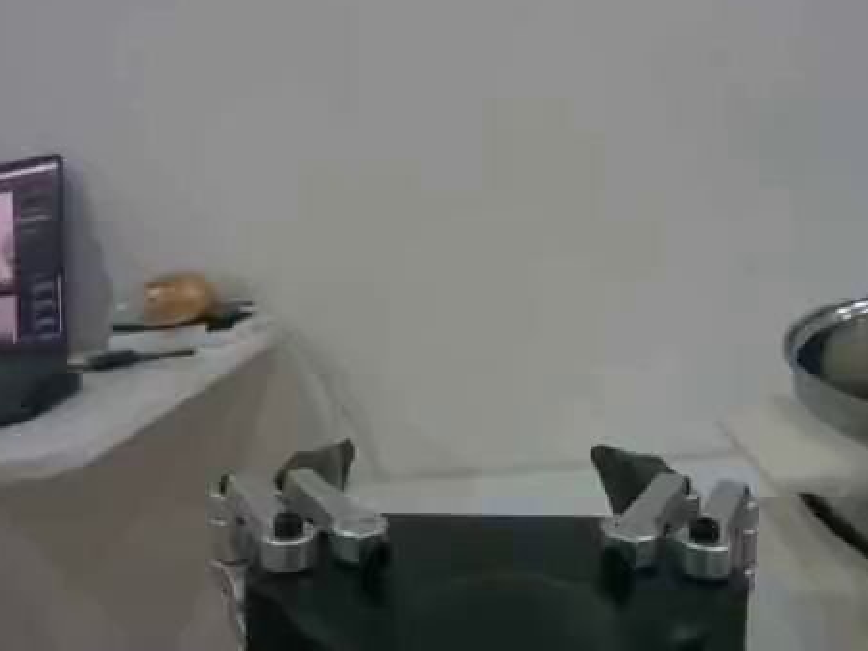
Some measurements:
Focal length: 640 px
[request] How far into the scene is the handle at (811, 459), counting from the camera?
[reply] approximately 11.1 in
[request] How long is the handle at (811, 459) please?
[reply] approximately 2.8 in
